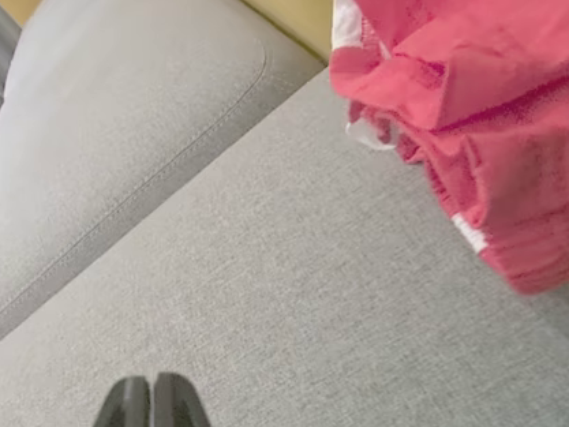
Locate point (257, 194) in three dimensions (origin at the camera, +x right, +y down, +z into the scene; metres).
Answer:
(-0.016, -0.010, 0.382)

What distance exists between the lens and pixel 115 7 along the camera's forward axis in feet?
4.194

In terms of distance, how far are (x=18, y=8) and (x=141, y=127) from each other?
244.8 centimetres

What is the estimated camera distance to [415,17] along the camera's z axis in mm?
272

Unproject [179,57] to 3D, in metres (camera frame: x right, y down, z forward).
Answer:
(-0.120, -0.173, 0.790)

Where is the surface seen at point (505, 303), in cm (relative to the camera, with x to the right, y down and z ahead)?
(6.9, 3.0, 23.1)

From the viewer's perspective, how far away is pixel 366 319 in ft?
0.849

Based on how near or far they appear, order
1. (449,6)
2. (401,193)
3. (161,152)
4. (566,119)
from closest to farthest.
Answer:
1. (566,119)
2. (449,6)
3. (401,193)
4. (161,152)

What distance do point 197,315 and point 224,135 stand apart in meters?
0.359

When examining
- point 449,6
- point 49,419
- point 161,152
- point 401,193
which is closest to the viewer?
point 449,6

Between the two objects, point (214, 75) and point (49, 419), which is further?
point (214, 75)

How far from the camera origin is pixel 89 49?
111.8cm

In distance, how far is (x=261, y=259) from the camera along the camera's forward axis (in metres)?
0.327

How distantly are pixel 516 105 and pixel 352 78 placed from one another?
0.099 meters

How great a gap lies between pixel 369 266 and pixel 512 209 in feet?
0.413

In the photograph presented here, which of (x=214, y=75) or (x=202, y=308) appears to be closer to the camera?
(x=202, y=308)

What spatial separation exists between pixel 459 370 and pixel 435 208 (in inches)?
3.13

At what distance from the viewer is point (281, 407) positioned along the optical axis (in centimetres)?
24.9

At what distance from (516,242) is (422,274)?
3.90 inches

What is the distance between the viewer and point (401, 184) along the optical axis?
30.6cm

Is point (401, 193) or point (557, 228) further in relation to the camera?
point (401, 193)

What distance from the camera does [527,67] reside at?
16.1 cm

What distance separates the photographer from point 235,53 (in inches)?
28.46
